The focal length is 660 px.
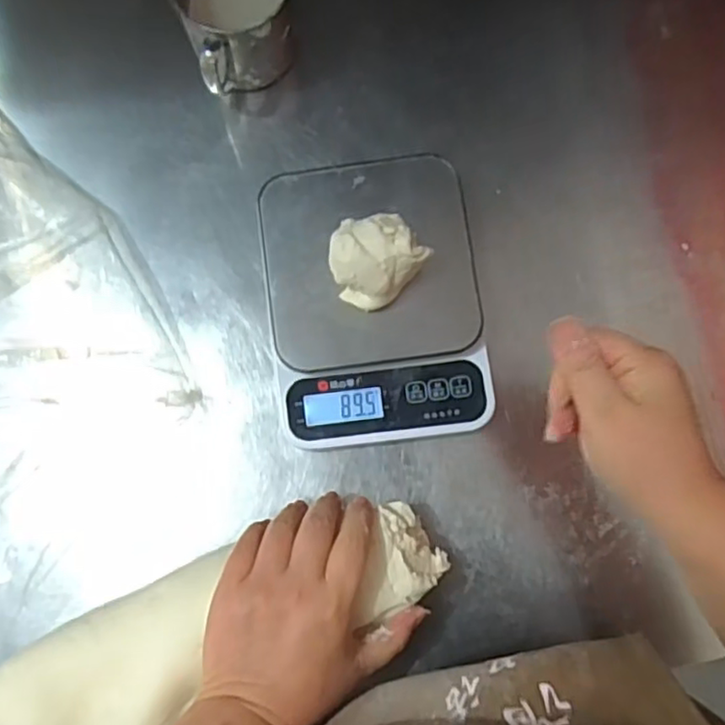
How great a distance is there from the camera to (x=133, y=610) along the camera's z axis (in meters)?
0.404

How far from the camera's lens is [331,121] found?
50.4cm

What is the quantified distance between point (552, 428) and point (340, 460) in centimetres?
15.7

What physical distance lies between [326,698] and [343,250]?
0.844ft

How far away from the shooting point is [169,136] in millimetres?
509

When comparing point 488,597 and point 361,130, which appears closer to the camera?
point 488,597

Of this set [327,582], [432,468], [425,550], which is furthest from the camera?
[432,468]

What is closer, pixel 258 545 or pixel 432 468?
pixel 258 545

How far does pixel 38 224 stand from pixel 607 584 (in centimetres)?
46.3

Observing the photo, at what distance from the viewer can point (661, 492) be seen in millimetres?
325

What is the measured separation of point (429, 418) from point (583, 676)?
8.63 inches

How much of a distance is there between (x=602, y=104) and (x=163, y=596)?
47.5 cm

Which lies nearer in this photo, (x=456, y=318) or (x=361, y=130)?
(x=456, y=318)

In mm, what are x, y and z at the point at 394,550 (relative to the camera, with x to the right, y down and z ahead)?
(19, 115, 403)

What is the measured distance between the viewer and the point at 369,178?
460 mm

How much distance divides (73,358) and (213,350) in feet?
0.327

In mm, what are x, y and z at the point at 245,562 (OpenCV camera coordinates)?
(-67, 114, 372)

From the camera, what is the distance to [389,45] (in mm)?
511

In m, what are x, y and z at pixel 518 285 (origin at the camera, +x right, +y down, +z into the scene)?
(0.113, -0.056, 0.488)

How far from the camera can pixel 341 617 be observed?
36.0 cm

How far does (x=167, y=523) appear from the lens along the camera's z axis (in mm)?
474

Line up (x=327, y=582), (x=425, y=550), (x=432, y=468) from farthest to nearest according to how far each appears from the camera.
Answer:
(x=432, y=468) → (x=425, y=550) → (x=327, y=582)

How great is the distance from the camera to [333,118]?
505 mm
